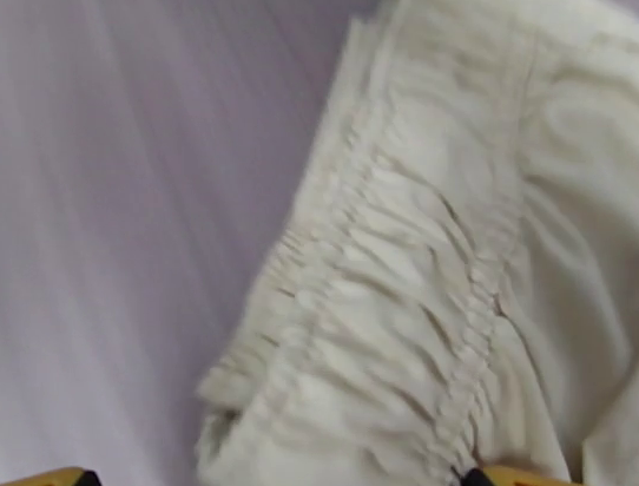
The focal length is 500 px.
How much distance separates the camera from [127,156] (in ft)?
0.51

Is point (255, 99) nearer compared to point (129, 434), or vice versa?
point (129, 434)

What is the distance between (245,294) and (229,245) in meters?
0.02

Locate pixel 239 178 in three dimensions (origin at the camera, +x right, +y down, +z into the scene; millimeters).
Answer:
(-25, -20, 155)

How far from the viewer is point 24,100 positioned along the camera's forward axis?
15.6cm

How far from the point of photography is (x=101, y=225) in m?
0.15

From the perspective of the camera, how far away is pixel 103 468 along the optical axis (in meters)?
0.13

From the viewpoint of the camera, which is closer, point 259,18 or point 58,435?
point 58,435

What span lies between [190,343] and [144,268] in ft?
0.09

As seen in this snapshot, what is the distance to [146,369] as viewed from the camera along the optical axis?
0.14m

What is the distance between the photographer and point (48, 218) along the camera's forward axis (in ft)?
0.48

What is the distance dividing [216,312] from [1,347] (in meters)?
0.08

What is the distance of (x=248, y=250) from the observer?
150 mm

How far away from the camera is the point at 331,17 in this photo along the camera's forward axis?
171 millimetres

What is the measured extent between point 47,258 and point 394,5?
0.499 feet

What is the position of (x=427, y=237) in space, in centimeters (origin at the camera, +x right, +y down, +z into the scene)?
(3.1, -0.2, 14.0)

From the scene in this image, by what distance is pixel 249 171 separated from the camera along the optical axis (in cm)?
15.6

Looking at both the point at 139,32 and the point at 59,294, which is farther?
the point at 139,32

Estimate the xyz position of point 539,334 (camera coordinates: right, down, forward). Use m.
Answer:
(0.066, 0.027, 0.135)

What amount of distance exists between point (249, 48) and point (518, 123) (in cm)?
9.7
